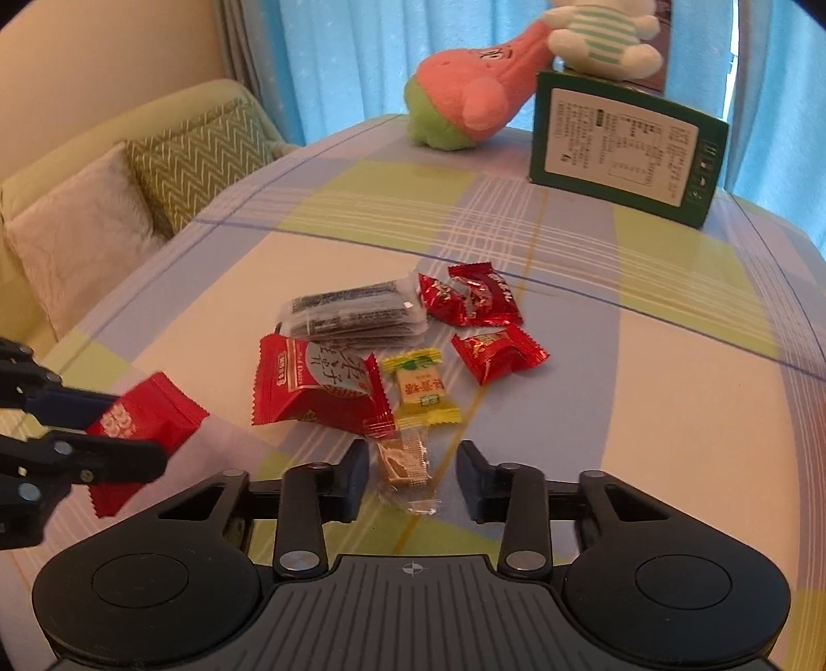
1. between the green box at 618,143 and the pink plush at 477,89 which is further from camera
pink plush
